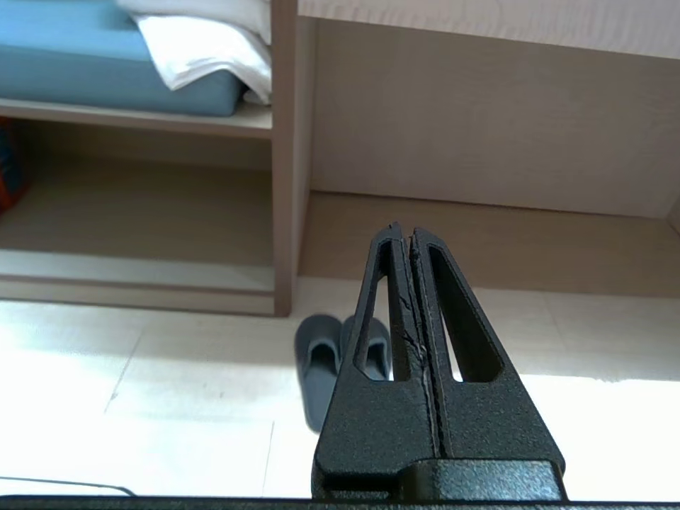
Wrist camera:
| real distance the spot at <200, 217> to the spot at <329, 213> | 358 mm |
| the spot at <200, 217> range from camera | 1127 mm |
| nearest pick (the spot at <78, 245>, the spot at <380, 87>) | the spot at <78, 245> |
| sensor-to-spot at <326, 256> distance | 1168 mm |
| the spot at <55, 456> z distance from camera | 741 mm |
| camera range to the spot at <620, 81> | 1169 mm |
